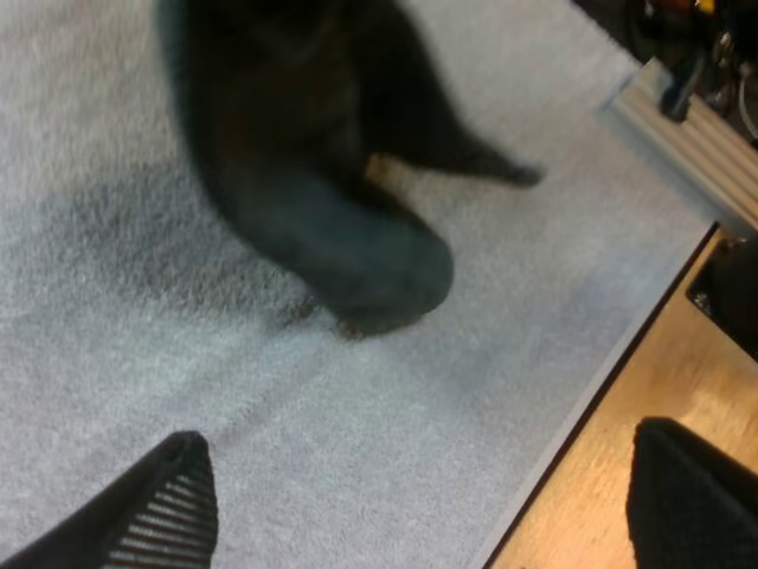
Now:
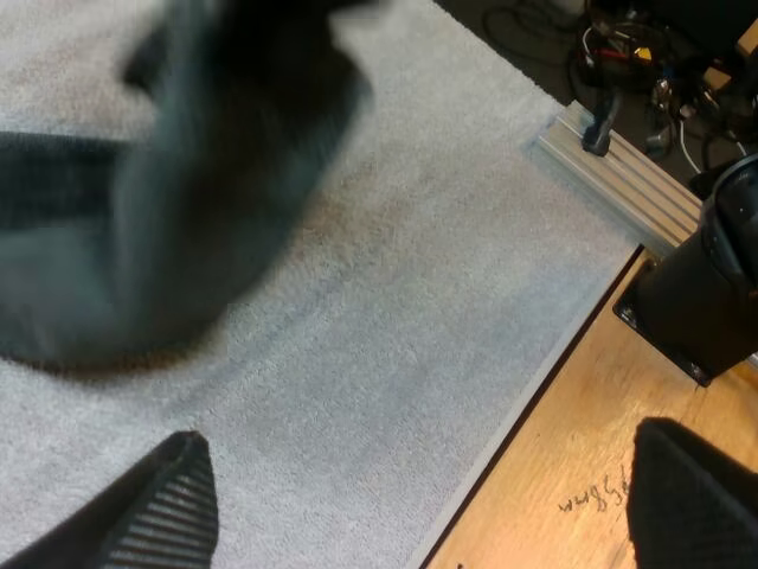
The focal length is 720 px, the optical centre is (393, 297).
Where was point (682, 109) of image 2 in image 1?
[742, 66]
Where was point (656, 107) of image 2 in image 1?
[716, 63]
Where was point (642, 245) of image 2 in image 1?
[717, 223]
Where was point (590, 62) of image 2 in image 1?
[650, 9]
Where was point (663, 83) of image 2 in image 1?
[725, 36]
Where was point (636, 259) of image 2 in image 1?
[710, 238]
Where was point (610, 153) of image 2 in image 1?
[687, 120]
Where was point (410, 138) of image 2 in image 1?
[475, 96]
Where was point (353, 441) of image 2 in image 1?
[413, 433]
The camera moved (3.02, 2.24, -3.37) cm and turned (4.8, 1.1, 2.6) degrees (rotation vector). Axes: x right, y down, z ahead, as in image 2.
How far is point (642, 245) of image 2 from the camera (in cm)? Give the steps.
Match in image 1: (717, 223)
Lens distortion: small
With the camera's turn undone = (717, 223) rotated by (-4.8, -1.1, -2.6) degrees = (696, 270)
Parallax in x = 696 - 642 = 54 px
Pixels from centre = 696 - 393 = 303 px
Depth = (focal length · move right - pixels from centre · move ahead) / parallax = (720 · 3.02 - 303 · (-3.37)) / 54 = (2174.4 - (-1021.11)) / 54 = 3195.51 / 54 = 59.2 cm
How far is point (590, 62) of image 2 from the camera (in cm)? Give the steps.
Match in image 1: (650, 9)
Lens distortion: small
With the camera's turn undone = (650, 9) rotated by (-4.8, -1.1, -2.6) degrees = (616, 68)
Parallax in x = 616 - 590 = 26 px
Pixels from centre = 616 - 393 = 223 px
Depth = (focal length · move right - pixels from centre · move ahead) / parallax = (720 · 3.02 - 223 · (-3.37)) / 26 = (2174.4 - (-751.51)) / 26 = 2925.91 / 26 = 112.5 cm
